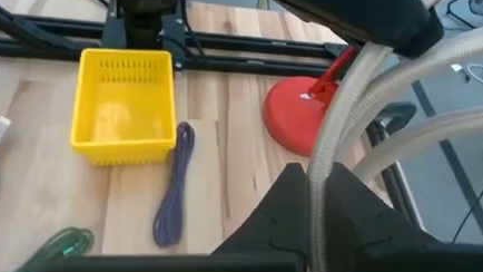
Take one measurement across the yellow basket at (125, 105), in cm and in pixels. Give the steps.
Real size ≈ 15.5 cm
Opposite edges: (124, 50), (124, 164)
Apparent size = 164 − 50 = 114 px
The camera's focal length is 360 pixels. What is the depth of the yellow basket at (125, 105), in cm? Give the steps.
Depth = focal length × real size ÷ apparent size = 360 × 15.5 ÷ 114 = 48.9 cm
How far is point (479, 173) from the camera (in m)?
1.789
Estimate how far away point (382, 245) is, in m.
0.061
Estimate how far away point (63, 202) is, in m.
0.418
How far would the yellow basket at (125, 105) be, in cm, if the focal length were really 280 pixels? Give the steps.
Depth = focal length × real size ÷ apparent size = 280 × 15.5 ÷ 114 = 38.1 cm
